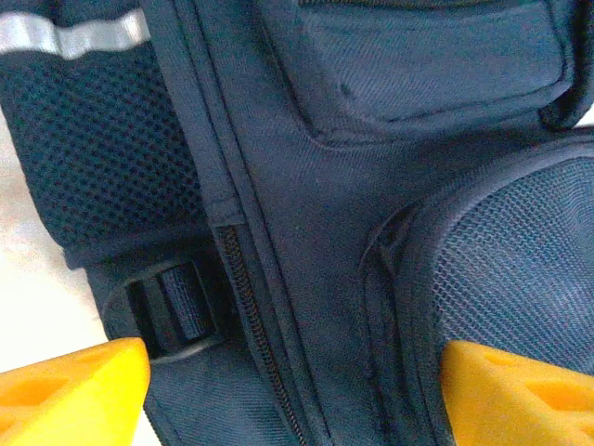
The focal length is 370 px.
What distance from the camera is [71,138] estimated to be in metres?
0.134

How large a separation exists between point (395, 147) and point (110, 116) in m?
0.105

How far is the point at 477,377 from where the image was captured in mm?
77

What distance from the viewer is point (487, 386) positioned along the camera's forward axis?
0.073m

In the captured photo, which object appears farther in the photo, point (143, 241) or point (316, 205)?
point (143, 241)

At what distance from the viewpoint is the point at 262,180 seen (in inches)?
4.40

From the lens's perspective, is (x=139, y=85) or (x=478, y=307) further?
(x=139, y=85)

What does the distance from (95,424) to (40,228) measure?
12.9cm

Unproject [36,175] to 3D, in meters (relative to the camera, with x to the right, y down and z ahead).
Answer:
(-0.093, -0.019, 0.132)

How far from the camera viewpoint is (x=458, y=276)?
0.094m

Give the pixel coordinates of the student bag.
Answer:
(307, 186)

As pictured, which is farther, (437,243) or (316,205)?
(316,205)

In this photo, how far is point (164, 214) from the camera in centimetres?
14.1

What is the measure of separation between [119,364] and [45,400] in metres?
0.018

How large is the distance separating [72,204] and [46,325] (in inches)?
2.68

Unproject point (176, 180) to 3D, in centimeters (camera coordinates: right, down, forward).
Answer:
(-4.4, -1.8, 14.1)

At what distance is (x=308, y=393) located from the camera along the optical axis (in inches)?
4.48

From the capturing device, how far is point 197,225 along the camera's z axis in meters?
0.143
